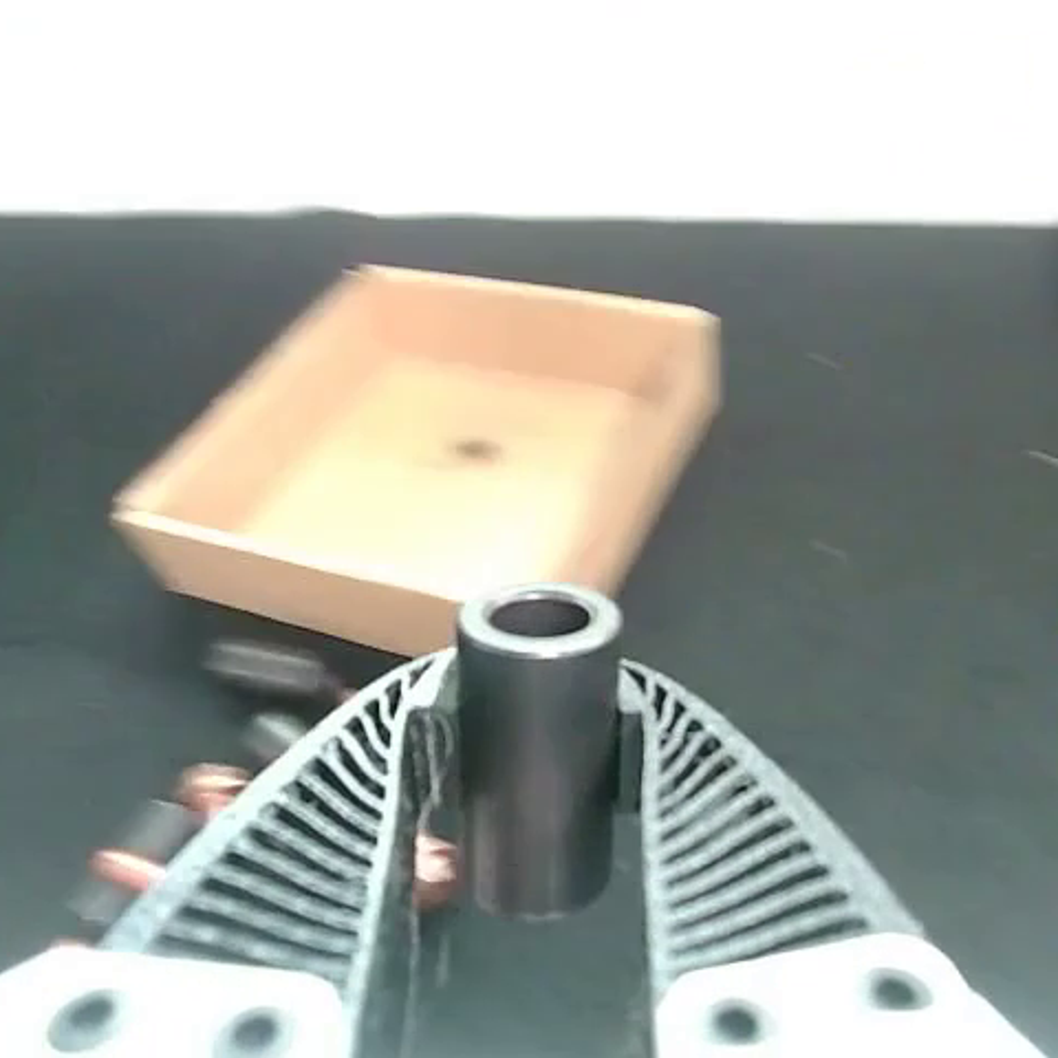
Tell me the width of the sleeve in the real world. Tell me briefly.
Answer:
Roughly 19 millimetres.
The sleeve — how long is it? Tell me briefly.
Answer:
Roughly 42 millimetres at its longest.
Guess how far the sleeve is from the lens. Tell me briefly.
Answer:
Maybe 119 millimetres.
